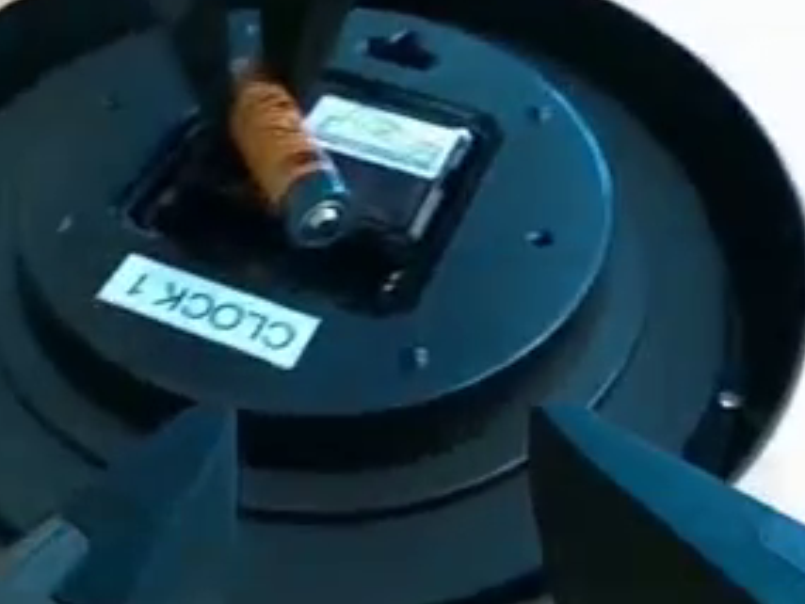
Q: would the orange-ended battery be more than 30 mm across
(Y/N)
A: N
